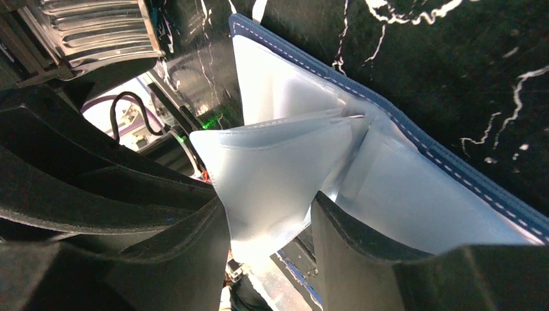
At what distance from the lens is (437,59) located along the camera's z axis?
0.244ft

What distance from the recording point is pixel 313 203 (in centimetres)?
13.4

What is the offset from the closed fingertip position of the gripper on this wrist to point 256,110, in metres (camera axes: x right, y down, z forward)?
(-0.008, -0.046, 0.009)

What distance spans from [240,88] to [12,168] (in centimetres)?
10.5

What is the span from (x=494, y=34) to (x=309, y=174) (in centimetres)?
7.3

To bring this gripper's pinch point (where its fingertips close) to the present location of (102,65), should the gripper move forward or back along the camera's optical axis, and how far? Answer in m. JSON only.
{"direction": "forward", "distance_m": 0.066}

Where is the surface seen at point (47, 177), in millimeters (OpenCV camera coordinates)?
(-86, 7, 105)

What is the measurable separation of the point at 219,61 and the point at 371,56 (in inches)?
4.42

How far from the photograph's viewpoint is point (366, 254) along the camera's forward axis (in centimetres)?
6.6

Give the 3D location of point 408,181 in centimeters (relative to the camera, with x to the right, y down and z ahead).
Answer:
(4.9, 0.8, 10.1)

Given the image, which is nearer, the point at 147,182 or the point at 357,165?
the point at 357,165

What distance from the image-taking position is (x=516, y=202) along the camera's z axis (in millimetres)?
77

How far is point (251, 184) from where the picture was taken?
113mm

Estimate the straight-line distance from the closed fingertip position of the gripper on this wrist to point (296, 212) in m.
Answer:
0.02

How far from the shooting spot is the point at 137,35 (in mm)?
208

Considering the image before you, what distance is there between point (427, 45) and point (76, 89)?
251 mm

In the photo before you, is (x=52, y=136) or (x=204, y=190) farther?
(x=204, y=190)

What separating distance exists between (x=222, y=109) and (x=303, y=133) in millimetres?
130

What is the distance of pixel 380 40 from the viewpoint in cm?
8.4

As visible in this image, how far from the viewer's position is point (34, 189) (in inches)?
3.87

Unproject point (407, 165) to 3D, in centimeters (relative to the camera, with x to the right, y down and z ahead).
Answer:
(4.6, 0.2, 9.8)

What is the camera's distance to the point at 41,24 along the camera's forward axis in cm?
17.6

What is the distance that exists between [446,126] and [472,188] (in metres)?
0.02

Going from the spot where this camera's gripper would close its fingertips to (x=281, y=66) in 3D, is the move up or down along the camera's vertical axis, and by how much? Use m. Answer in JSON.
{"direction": "up", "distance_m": 0.059}

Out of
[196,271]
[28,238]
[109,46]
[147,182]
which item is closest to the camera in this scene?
[196,271]

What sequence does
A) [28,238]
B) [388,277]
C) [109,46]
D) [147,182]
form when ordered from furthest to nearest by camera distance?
[109,46]
[147,182]
[28,238]
[388,277]

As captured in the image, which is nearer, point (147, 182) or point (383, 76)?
point (383, 76)
